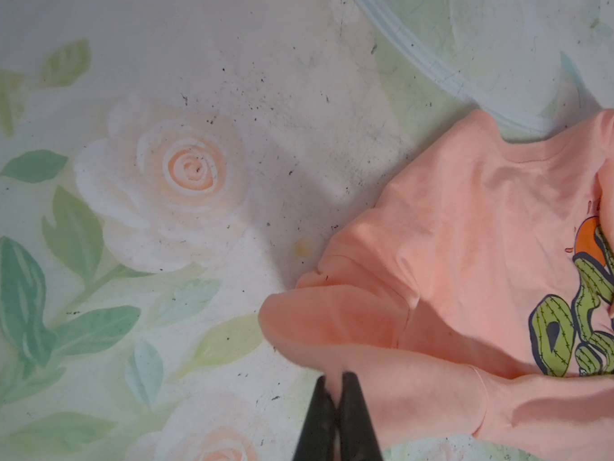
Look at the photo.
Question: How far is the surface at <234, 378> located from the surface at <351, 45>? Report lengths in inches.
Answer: 8.9 inches.

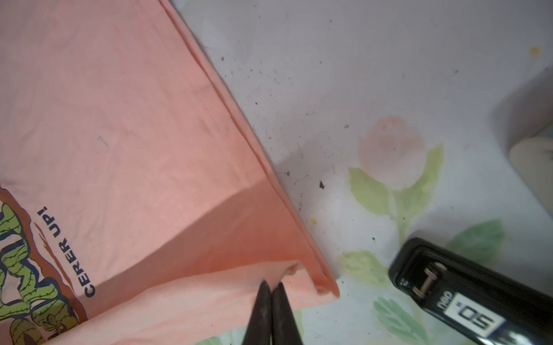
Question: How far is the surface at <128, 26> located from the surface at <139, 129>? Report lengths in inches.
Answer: 2.9 inches.

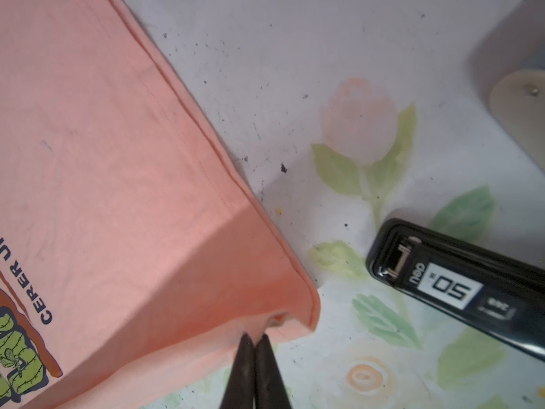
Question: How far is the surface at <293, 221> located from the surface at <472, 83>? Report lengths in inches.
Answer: 4.5 inches.

